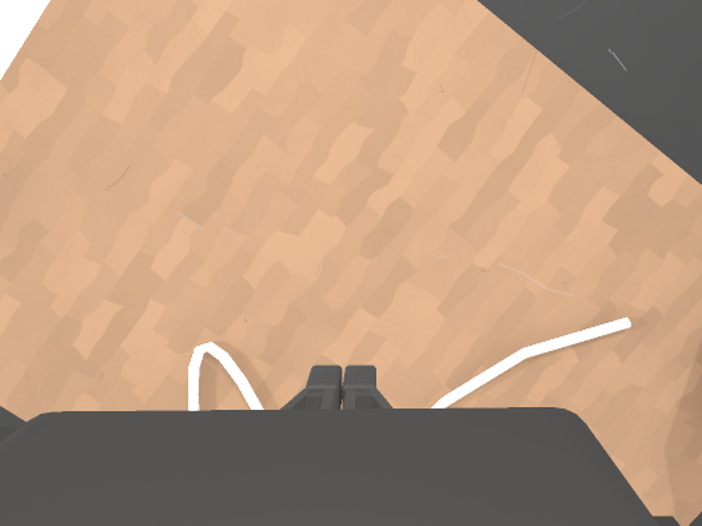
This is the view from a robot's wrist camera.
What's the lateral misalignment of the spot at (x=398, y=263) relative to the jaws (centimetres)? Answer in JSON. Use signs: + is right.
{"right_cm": 1.8}

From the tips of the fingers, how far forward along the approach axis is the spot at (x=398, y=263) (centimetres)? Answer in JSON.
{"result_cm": 10.5}

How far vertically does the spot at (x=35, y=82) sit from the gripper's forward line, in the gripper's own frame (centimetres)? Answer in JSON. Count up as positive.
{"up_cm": 8.7}

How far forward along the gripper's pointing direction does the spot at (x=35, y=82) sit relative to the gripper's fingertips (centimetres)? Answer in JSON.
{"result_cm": 10.0}

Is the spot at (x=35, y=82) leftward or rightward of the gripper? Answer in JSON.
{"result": "left"}

